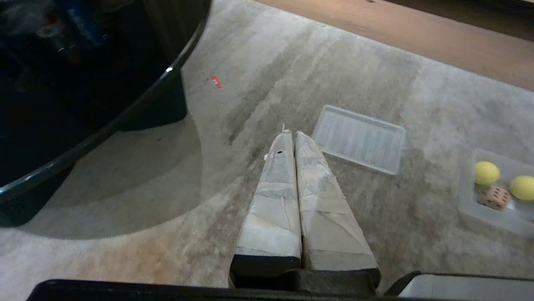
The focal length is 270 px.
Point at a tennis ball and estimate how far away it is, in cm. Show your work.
Location: (486, 170)
Edges: (487, 161), (487, 185)
Size in pixels = 185 - 161 = 24 px
Physical size: about 6.2 cm
Depth = focal length * physical size / size in pixels = 270 * 6.2 / 24 = 69.8 cm
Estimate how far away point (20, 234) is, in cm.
69.8
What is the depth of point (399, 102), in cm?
90.7
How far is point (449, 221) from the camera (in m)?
0.699
